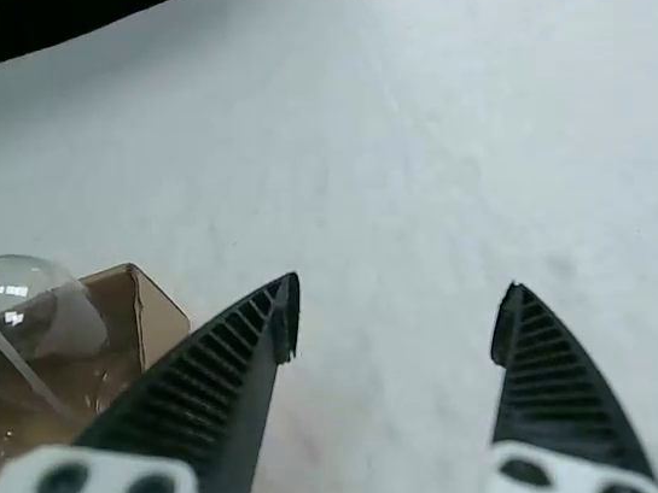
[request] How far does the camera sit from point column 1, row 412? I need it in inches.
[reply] About 9.5 inches.
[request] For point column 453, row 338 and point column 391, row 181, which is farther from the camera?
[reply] Point column 391, row 181 is the more distant one.
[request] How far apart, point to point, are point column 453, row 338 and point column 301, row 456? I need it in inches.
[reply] Looks like 3.0 inches.
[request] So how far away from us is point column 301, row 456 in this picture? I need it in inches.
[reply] 8.4 inches, roughly.
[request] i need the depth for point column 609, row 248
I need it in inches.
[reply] About 8.9 inches from the camera.
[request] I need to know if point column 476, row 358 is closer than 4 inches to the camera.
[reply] No
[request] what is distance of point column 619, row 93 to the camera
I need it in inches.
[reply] The depth is 10.6 inches.
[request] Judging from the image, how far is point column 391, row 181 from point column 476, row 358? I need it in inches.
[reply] Approximately 3.9 inches.
